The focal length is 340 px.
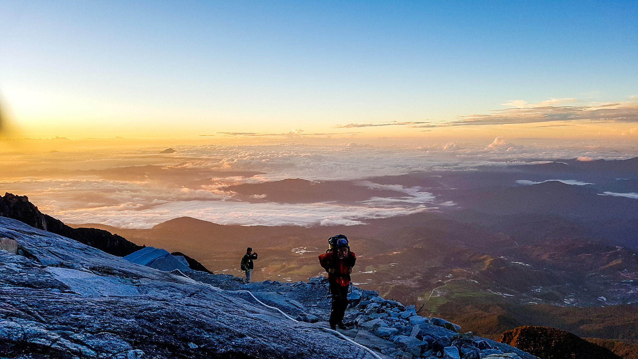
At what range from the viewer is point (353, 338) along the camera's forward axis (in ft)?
32.6

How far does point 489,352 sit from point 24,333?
33.2 ft

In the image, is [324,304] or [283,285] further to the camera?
[283,285]

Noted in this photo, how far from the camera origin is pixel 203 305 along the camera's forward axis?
7945 mm

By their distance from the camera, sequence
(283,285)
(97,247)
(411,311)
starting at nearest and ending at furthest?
(411,311) < (283,285) < (97,247)

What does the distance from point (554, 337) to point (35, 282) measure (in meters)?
25.3

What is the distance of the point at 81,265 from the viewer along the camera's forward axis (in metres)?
9.76

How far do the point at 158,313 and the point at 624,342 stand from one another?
99605 mm

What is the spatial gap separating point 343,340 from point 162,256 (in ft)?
66.0

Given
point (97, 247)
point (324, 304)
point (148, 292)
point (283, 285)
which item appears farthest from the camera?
point (97, 247)

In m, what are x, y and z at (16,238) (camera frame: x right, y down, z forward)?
(-8.88, 1.74, 9.87)

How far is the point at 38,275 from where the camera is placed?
284 inches

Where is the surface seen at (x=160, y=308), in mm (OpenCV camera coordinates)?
(-2978, 2432, 6324)

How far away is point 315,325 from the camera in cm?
1026

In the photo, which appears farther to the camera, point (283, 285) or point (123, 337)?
point (283, 285)

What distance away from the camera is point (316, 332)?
8727 mm

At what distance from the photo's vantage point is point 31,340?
412cm

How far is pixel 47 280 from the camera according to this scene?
23.4ft

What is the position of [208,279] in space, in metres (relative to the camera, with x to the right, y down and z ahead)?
(-7.08, 6.42, 21.59)

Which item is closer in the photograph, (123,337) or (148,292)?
(123,337)

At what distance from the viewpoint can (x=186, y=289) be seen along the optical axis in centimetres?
1007

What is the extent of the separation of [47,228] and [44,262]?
76.5ft

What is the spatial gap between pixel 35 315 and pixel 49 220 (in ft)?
99.8
